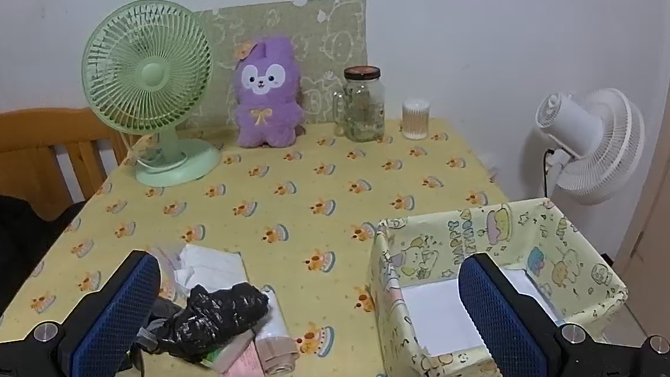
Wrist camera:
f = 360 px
To reach the dark lid, does the yellow-green fabric box located at (531, 236) need to go left or right, judging by the image?
Left.
If someone dragged the purple plush to the yellow-green fabric box located at (531, 236), would that drag bring the object closer to the camera or farther from it?
Closer.
Is a gripper opening of 0.08 m too small to fit around the purple plush?
Yes.
If the robot picked up the yellow-green fabric box located at (531, 236), which way would it have to carry it in the image to reach the dark lid, down or up?
Up.
Measured against the dark lid, does the white fan sit left or right in the frame?
Right.
